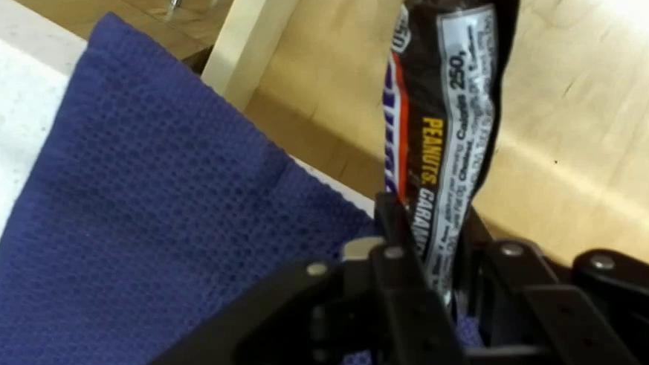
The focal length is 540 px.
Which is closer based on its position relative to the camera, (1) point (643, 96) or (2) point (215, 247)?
(2) point (215, 247)

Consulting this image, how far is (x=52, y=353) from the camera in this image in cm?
23.7

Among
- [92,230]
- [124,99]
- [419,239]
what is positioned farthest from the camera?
[92,230]

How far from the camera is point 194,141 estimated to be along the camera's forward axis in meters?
0.189

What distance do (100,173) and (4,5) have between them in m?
0.081

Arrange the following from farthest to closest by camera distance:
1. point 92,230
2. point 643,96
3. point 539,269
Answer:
point 643,96
point 92,230
point 539,269

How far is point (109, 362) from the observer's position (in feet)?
0.767

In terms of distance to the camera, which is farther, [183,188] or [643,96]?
[643,96]

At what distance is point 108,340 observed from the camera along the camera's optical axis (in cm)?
22.9

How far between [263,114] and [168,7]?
0.133 meters

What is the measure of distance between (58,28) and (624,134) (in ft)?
0.990

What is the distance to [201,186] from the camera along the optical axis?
19.4cm

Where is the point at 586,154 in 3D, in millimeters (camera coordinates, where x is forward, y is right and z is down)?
(325, 157, -17)

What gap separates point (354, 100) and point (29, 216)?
195 millimetres

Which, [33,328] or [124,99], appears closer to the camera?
[124,99]

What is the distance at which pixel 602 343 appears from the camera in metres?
0.087

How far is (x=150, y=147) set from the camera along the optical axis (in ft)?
0.629

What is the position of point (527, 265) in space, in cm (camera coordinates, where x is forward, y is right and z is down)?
(12.0, 4.5, 1.8)

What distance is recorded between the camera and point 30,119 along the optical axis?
0.649 ft

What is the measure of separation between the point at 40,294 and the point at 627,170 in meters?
0.318

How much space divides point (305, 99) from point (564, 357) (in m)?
0.274

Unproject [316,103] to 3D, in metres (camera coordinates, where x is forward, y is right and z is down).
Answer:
(0.341, -0.005, -0.050)

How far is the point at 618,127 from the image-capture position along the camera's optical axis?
1.036ft
